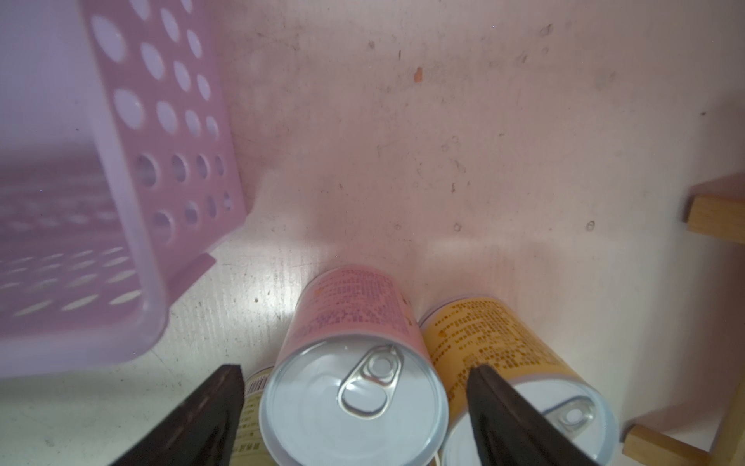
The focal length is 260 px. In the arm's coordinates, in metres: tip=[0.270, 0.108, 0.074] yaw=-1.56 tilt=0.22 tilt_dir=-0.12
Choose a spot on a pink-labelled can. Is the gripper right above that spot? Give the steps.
Pink-labelled can: at (354, 319)
Going straight down, the gripper lands at: (362, 366)
Gap right in the picture ≈ -0.003 m
Gap up in the picture ≈ 0.015 m
Picture right, in the arm's axes = (cos(yaw), sin(yaw)) = (cos(-1.56), sin(-1.56)) = (0.011, -1.000)
Picture up, in the arm's axes = (-sin(yaw), cos(yaw)) = (1.000, 0.011)
Move = gap right × picture right + gap up × picture up = -0.003 × (0.011, -1.000) + 0.015 × (1.000, 0.011) = (0.015, 0.003) m
New position = tip + move = (0.270, 0.108) + (0.015, 0.003) = (0.285, 0.111) m
Length of the move = √(0.015² + 0.003²) = 0.015 m
Lined up (within 0.02 m)? 0.015 < 0.02, so yes
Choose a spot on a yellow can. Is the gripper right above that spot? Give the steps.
Yellow can: at (491, 334)
Going straight down, the gripper lands at: (362, 366)
Gap right in the picture ≈ 0.066 m
Gap up in the picture ≈ -0.006 m (measured in the arm's xy plane; from this camera angle, the point appears above the landing spot)
Picture right, in the arm's axes = (cos(yaw), sin(yaw)) = (cos(-1.56), sin(-1.56)) = (0.011, -1.000)
Picture up, in the arm's axes = (-sin(yaw), cos(yaw)) = (1.000, 0.011)
Move = gap right × picture right + gap up × picture up = 0.066 × (0.011, -1.000) + (-0.006) × (1.000, 0.011) = (-0.005, -0.066) m
New position = tip + move = (0.270, 0.108) + (-0.005, -0.066) = (0.265, 0.042) m
Length of the move = √((-0.005)² + (-0.066)²) = 0.066 m
Lined up (within 0.02 m)? 0.066 ≥ 0.02, so no
